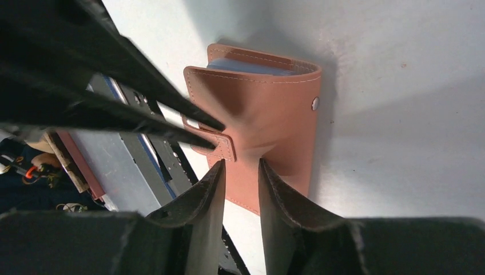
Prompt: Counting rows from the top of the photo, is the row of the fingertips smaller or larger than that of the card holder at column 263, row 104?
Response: larger

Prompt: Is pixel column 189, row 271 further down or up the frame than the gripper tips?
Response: down

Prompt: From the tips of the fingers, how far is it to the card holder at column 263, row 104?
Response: roughly 0.047m

